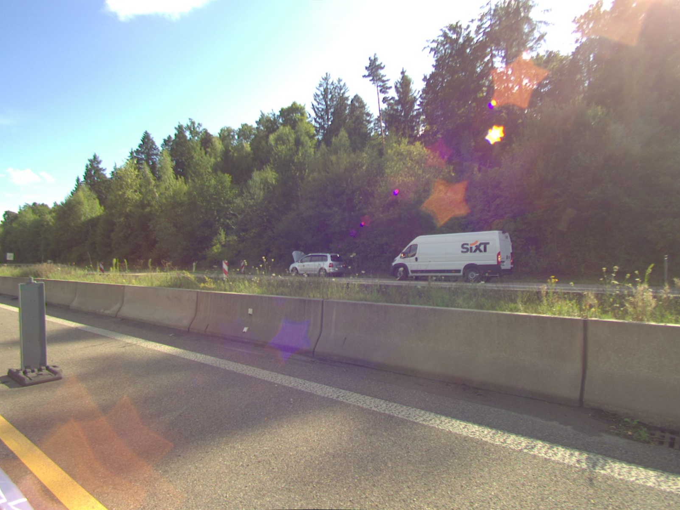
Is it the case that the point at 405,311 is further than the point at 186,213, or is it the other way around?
the point at 186,213

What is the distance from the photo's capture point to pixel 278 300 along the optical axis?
7139 mm

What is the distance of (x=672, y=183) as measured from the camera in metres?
22.2

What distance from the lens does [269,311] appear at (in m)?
7.25

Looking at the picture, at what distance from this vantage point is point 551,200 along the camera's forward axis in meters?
24.4

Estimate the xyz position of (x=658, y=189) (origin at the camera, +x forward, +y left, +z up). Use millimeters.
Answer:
(22782, -16472, 3289)

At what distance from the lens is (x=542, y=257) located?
25290 millimetres

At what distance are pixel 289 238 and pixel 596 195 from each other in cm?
2303

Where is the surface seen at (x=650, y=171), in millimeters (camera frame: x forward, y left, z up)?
(23007, -16216, 4238)

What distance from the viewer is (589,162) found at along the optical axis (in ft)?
74.7

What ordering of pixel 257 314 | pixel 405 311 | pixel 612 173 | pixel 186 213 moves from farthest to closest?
pixel 186 213 > pixel 612 173 > pixel 257 314 > pixel 405 311

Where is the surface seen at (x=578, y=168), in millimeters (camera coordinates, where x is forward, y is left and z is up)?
(23507, -12825, 4514)

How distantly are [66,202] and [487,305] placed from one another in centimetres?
8736

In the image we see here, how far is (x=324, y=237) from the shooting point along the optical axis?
35545 mm

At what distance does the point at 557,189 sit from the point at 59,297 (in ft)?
79.5

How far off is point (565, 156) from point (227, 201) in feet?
122

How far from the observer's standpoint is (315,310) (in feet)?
21.6

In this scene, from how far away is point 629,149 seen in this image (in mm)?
23069

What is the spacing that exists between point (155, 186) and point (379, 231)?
34707 millimetres

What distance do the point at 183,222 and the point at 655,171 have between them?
42.8 metres

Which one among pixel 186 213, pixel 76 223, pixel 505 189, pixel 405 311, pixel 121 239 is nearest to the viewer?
pixel 405 311

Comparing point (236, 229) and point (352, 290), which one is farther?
point (236, 229)

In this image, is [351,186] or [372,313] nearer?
[372,313]
